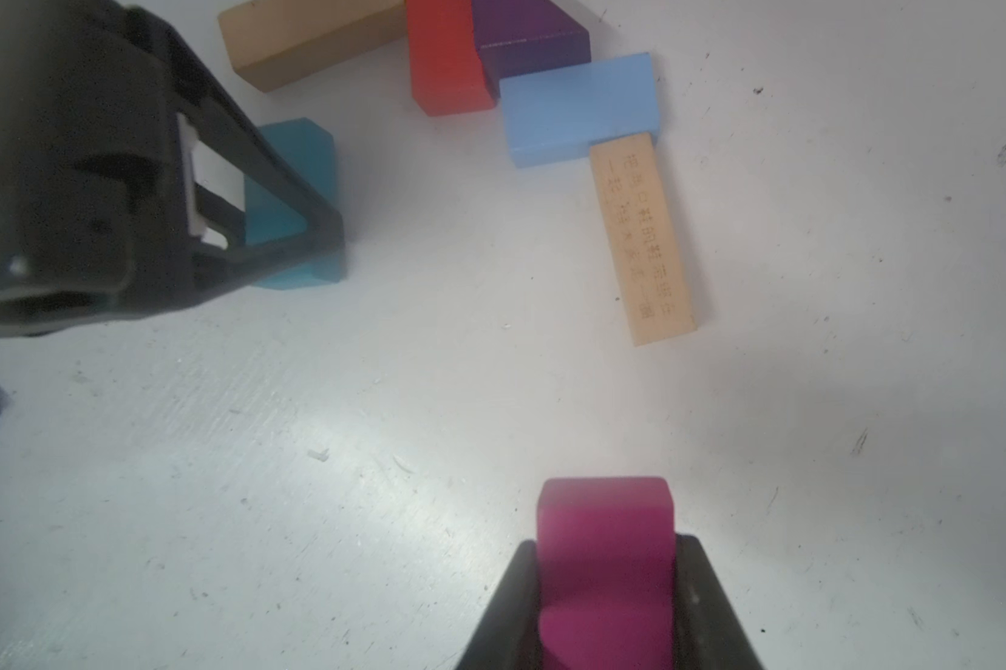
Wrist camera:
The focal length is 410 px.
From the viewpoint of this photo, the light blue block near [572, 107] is 155 mm away.
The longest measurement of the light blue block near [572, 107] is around 58 mm.
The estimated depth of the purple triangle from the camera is 142 mm.
